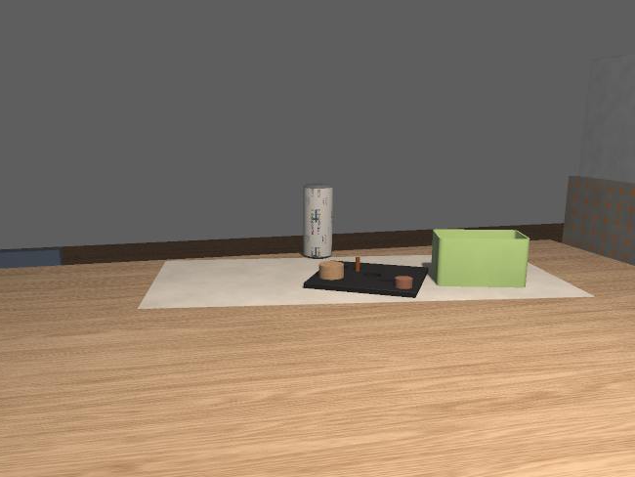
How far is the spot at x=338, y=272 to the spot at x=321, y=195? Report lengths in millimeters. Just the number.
195
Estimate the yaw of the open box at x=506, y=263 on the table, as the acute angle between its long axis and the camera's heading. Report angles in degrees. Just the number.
87
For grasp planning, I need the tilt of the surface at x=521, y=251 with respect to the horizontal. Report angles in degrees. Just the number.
90
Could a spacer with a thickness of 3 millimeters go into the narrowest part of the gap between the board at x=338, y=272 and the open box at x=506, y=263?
yes
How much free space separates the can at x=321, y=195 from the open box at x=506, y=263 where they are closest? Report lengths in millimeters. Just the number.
198
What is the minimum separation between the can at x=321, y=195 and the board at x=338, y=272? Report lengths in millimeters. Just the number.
43
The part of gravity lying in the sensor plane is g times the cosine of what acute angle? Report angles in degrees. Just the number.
11
